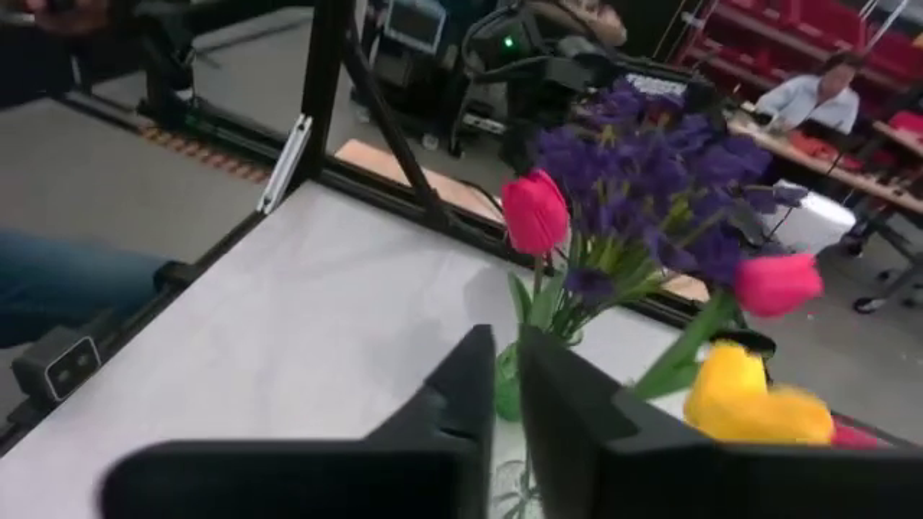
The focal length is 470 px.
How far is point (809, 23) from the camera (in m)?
3.37
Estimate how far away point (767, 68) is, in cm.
344.1
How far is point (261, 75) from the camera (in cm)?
287.8
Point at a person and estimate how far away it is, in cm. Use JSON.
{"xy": [829, 78], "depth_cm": 290.9}
